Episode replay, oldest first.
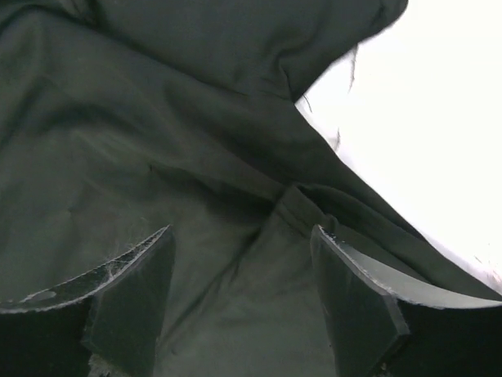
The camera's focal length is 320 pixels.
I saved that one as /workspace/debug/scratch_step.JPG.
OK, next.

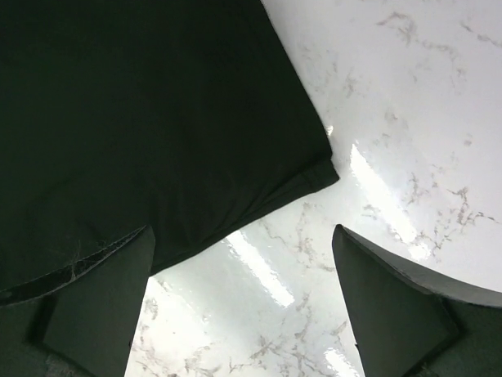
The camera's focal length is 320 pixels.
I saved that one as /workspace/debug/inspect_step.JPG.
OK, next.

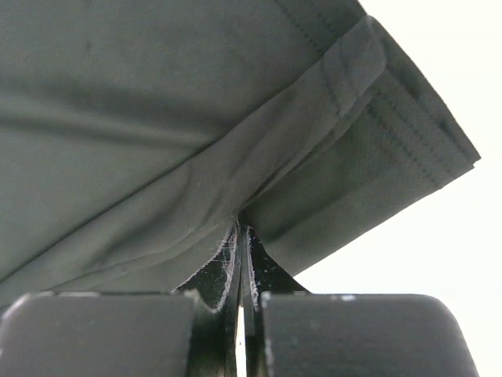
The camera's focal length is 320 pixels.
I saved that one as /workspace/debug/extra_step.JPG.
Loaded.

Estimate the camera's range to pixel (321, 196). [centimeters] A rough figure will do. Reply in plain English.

About 15 centimetres from the camera.

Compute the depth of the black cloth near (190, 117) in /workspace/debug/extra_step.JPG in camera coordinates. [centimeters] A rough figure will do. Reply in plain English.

Close to 15 centimetres.

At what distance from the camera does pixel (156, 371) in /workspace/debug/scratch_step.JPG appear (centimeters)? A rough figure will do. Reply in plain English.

Roughly 23 centimetres from the viewpoint.

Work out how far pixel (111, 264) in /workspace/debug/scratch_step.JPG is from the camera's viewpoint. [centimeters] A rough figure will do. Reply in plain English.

Maybe 10 centimetres.

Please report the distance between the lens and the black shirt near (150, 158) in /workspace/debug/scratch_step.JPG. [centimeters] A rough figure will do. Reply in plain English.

That's 20 centimetres.

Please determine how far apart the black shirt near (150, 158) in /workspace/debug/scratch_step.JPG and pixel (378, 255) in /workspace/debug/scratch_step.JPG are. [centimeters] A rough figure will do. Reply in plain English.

That's roughly 14 centimetres.

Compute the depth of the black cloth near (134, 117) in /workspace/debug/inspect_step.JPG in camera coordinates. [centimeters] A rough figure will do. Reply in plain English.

Close to 21 centimetres.

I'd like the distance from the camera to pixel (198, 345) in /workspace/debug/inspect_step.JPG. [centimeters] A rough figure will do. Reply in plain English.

I'd say 26 centimetres.

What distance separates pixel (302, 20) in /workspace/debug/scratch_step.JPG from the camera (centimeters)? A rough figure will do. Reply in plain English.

That's 16 centimetres.

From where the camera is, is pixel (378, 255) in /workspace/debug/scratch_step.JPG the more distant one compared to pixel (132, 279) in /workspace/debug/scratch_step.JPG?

Yes.

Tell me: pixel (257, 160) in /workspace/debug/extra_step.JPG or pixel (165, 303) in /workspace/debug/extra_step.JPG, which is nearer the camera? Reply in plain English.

The nearer one is pixel (165, 303) in /workspace/debug/extra_step.JPG.

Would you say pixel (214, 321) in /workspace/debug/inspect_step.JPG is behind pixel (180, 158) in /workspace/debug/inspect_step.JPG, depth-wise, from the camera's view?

Yes.

